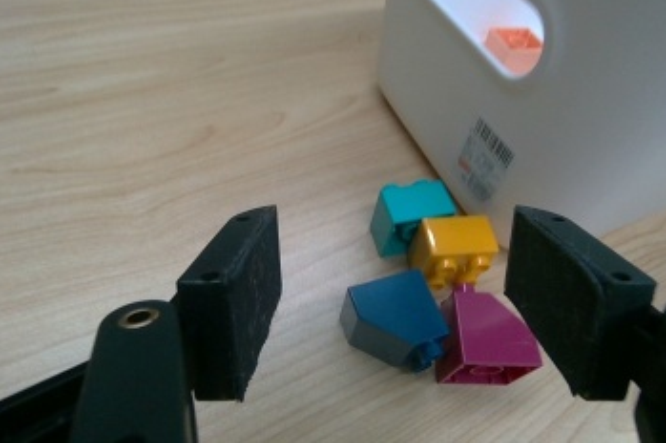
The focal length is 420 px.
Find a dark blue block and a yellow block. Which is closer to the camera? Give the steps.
Dark blue block: pixel (392, 323), depth ~ 15.5 cm
Yellow block: pixel (455, 245), depth ~ 17.9 cm
Depths: 15.5 < 17.9
Closer to the camera: dark blue block
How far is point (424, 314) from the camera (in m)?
0.159
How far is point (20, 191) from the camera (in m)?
0.198
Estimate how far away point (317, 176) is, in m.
0.230
